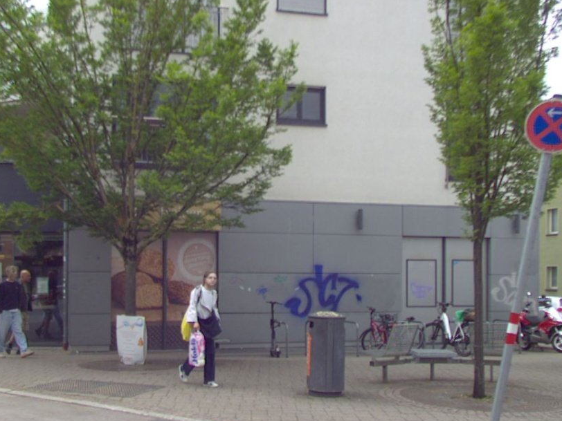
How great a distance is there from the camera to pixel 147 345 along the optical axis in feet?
39.2

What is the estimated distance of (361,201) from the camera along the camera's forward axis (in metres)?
18.2

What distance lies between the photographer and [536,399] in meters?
8.93

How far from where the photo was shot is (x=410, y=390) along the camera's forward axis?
9554 millimetres

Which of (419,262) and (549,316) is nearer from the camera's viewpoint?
(549,316)

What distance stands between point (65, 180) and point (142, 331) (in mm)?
2920

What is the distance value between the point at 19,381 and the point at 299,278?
8.77m

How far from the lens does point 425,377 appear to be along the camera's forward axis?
421 inches

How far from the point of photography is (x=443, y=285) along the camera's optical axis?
18889 millimetres

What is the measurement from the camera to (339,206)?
17926mm

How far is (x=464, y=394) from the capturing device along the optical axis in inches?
373

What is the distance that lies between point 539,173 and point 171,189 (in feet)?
17.4

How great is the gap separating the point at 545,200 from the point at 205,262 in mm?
9528

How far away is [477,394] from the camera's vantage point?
8.95 meters

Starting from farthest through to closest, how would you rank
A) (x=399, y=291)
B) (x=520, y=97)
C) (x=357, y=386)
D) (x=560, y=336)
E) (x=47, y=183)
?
(x=399, y=291) → (x=560, y=336) → (x=47, y=183) → (x=357, y=386) → (x=520, y=97)

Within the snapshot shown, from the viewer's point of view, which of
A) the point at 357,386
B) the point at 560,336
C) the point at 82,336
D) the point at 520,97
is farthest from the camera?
the point at 560,336

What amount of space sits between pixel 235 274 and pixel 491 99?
31.6 ft

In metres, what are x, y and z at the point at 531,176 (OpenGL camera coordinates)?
(2.89, 0.36, -8.56)

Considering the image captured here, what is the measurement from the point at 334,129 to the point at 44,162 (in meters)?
8.01

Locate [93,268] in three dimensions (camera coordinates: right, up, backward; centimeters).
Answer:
(-439, -132, -1570)

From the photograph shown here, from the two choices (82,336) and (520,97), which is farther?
(82,336)

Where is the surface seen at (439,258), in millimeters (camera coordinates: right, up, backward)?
(4133, -1267, -18936)

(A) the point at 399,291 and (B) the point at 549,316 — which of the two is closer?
(B) the point at 549,316
